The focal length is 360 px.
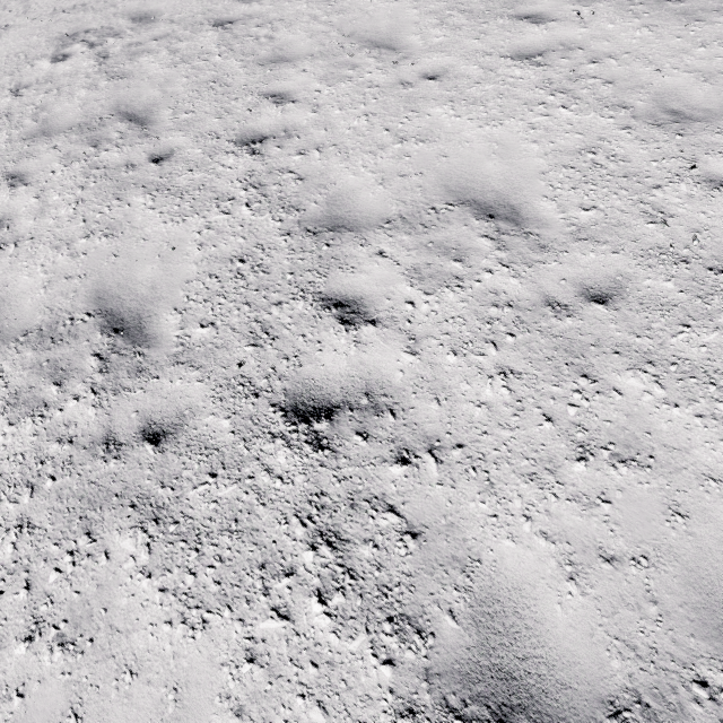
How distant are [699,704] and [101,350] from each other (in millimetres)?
5198

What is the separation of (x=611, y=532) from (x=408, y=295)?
2.43 metres

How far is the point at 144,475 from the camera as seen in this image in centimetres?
298

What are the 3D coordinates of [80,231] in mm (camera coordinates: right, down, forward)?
(-3576, -1662, 4605)

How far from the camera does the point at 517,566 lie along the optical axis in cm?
240

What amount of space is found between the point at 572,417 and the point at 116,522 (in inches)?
143

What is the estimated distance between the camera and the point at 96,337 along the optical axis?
3740 mm

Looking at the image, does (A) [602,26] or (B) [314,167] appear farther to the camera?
(A) [602,26]

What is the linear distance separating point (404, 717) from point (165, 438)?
8.54 feet

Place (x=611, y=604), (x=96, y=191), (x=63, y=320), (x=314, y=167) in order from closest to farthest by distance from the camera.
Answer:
(x=611, y=604), (x=63, y=320), (x=314, y=167), (x=96, y=191)

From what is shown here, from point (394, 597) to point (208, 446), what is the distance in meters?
1.84

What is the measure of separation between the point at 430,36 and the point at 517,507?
6984mm

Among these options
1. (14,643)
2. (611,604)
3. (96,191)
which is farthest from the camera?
(96,191)

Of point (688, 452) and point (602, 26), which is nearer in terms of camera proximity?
point (688, 452)

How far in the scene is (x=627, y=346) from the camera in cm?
302

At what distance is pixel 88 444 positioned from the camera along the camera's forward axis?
3.17 meters

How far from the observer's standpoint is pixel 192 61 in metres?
6.43

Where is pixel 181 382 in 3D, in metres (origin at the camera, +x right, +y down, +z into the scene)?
(-1.68, 0.19, 3.37)

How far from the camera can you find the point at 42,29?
28.1ft

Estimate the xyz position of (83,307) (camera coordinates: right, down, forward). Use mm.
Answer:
(-3054, -589, 3965)

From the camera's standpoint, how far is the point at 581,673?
212 centimetres

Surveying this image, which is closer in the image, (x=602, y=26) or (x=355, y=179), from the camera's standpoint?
(x=355, y=179)

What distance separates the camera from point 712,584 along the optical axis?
2240 millimetres
